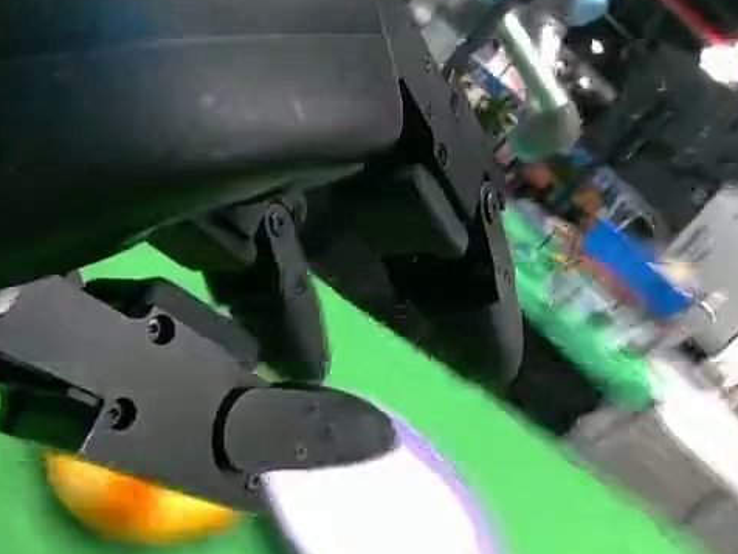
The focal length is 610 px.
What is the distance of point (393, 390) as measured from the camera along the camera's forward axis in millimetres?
582

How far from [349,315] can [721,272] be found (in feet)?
3.589

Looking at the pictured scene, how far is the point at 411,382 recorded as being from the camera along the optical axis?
0.623m

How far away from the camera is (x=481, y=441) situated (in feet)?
2.015

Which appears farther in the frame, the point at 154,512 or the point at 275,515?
the point at 275,515

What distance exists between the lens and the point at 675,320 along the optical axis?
44.45 inches

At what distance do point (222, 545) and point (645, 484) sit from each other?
4.062 ft

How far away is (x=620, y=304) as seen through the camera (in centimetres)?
113.2

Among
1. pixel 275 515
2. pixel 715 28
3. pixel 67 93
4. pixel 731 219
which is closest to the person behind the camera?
pixel 67 93

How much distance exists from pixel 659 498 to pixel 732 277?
0.527 m

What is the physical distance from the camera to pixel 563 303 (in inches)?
42.01

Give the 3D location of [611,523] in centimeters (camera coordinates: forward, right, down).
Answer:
(65.5, 27.4, 28.0)

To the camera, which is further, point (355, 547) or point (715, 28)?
point (715, 28)

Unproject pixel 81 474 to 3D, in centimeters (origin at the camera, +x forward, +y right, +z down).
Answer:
(25.8, -12.0, 8.3)

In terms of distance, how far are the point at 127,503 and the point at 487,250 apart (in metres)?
0.200

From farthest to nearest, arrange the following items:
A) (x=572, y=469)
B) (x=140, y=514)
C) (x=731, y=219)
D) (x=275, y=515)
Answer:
(x=731, y=219) > (x=572, y=469) > (x=275, y=515) > (x=140, y=514)

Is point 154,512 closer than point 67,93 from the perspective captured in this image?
No

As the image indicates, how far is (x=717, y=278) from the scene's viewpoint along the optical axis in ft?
4.461

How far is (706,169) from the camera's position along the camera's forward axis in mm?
2389

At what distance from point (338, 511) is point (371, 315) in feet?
2.376

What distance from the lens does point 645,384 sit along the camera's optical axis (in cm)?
105.2

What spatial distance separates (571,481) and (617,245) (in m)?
0.597

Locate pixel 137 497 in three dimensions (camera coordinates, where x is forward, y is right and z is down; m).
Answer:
(0.256, -0.096, 0.092)
